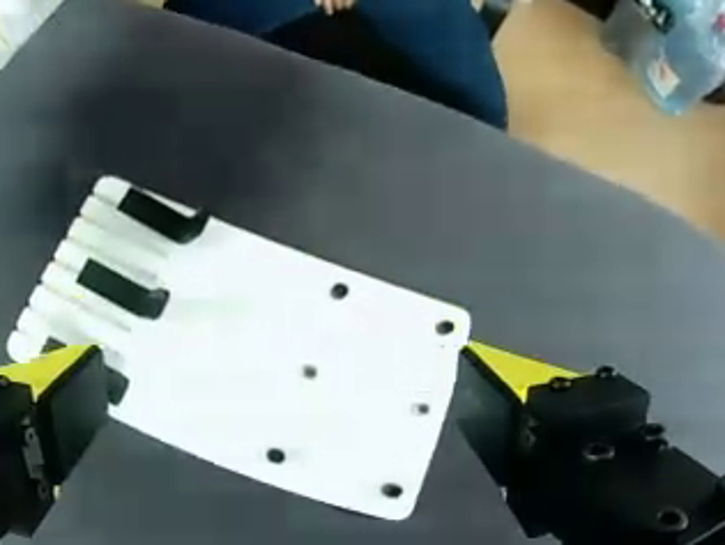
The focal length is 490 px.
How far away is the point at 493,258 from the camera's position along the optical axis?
1.260 feet

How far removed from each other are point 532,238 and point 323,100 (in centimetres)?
21.6

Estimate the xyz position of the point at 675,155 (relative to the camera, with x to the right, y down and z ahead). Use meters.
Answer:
(1.208, -0.375, 1.543)

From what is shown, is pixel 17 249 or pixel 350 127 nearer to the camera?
pixel 17 249

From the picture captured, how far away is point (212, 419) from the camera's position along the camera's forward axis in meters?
0.30

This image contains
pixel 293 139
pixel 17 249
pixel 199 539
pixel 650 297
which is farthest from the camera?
pixel 650 297

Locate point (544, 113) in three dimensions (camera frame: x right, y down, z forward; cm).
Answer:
(60.5, -48.8, 145.2)

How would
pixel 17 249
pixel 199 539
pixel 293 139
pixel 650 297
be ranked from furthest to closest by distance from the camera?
pixel 650 297 > pixel 293 139 > pixel 17 249 > pixel 199 539

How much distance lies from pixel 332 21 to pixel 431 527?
80.8cm

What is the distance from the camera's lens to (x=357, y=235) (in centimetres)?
36.6

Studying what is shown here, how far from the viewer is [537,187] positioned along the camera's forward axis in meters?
0.42

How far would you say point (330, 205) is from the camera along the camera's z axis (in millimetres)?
369

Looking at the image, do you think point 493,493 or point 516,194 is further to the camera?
point 516,194

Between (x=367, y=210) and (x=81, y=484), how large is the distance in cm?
29.1

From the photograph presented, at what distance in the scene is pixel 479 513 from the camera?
318 mm

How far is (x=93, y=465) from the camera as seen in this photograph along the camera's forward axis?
27.2 centimetres

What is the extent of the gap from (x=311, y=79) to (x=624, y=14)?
176.9 centimetres

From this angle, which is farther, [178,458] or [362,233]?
[362,233]

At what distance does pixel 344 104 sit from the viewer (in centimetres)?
40.2

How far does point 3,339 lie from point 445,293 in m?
0.33

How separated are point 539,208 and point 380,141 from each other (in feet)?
0.50

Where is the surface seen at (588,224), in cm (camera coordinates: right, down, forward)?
(20.9, -3.6, 41.6)

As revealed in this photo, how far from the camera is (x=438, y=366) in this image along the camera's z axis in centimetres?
34.0
